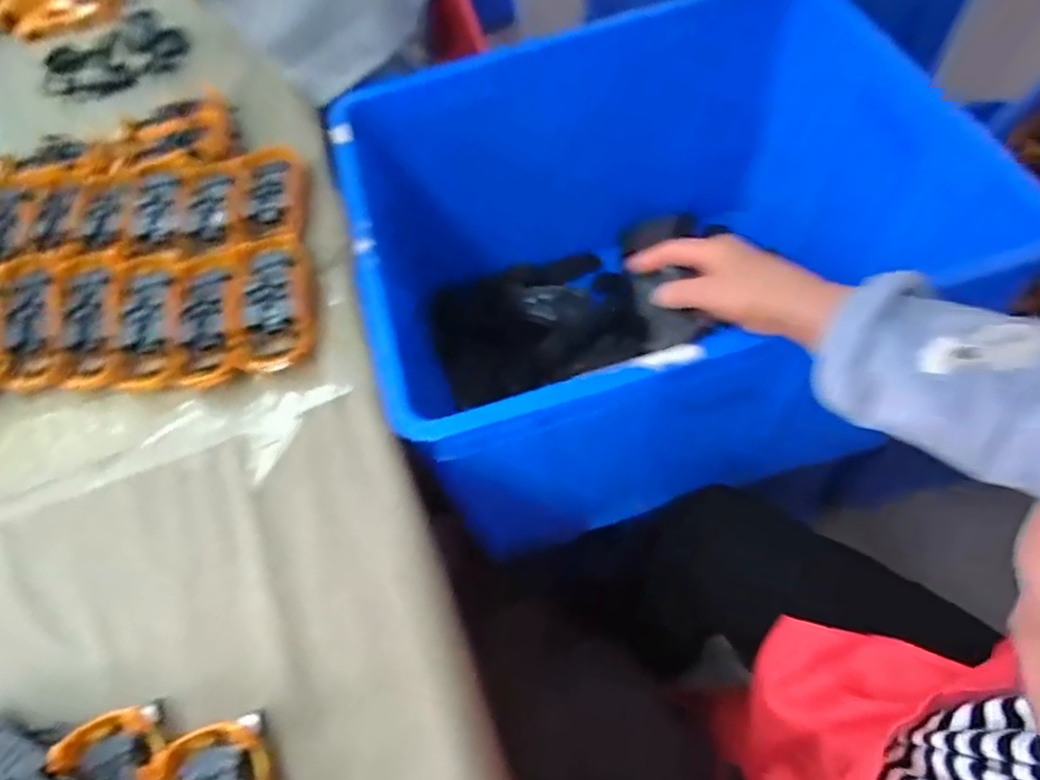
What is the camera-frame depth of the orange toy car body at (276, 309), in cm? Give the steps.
Edge pixels: (275, 246), (275, 373)
Real size across the line of sight ≈ 10.9 cm
Size in the image = 373 - 246 = 127 px
Focal length ≈ 600 px
Depth = focal length * real size / size in the image = 600 * 10.9 / 127 = 51.5 cm
